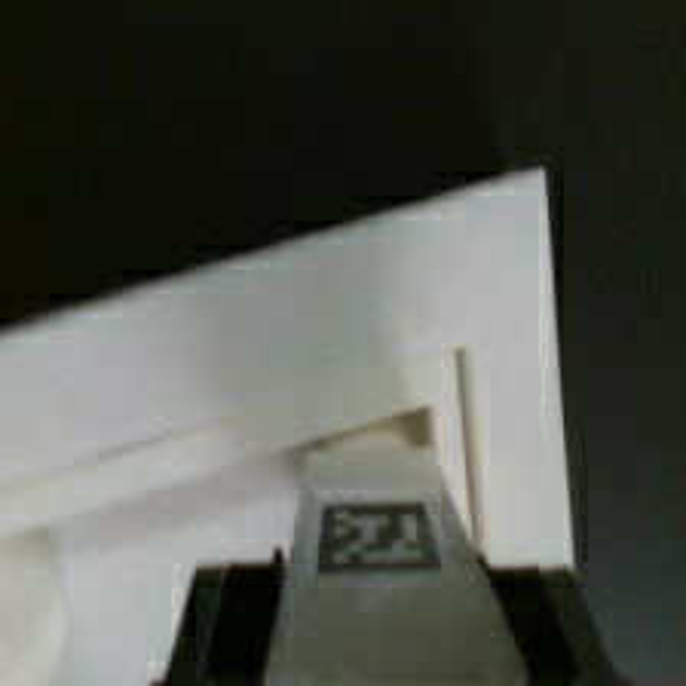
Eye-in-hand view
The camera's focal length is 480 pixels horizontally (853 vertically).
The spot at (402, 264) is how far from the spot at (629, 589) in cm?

9.6 cm

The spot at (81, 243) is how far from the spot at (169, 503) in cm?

5.0 cm

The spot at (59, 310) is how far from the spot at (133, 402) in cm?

4.6 cm

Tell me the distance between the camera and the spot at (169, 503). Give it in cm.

14.7 cm

